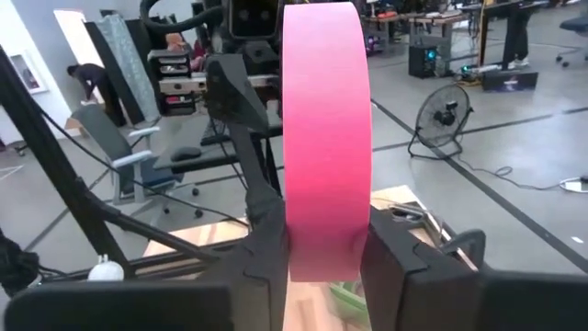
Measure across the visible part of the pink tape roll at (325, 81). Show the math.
Real size: about 2.5 cm
Edges: (283, 143), (371, 140)
Apparent size = sqrt((371 - 283)^2 + (143 - 140)^2) = 88 px
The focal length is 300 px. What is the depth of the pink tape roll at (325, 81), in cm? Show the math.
Depth = focal length * real size / apparent size = 300 * 2.5 / 88 = 8.5 cm
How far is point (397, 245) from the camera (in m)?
0.073
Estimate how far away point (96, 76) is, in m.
4.645
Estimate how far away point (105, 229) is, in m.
0.634
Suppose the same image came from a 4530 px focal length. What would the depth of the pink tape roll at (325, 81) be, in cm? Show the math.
Depth = focal length * real size / apparent size = 4530 * 2.5 / 88 = 128.7 cm
